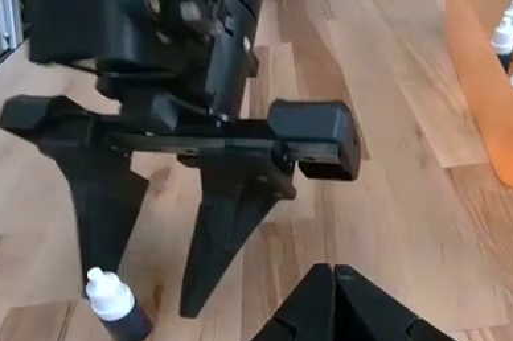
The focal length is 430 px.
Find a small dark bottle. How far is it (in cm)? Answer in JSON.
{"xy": [124, 319], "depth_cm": 19.9}
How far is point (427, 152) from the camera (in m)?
0.30
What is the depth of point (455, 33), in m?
0.38
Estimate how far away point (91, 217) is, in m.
0.21
